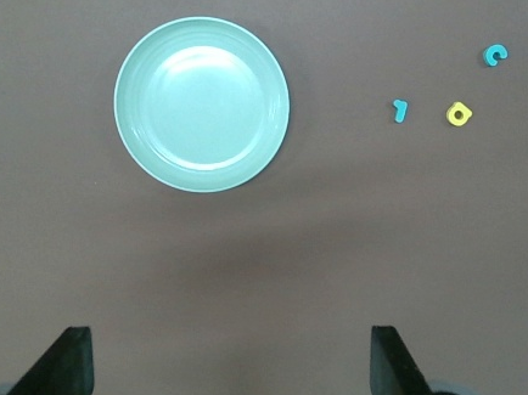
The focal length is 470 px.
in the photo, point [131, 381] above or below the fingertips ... below
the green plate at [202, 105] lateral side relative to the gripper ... left
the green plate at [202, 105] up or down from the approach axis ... up
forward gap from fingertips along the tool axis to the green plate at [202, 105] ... 39 cm
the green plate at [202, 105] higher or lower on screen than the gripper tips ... higher
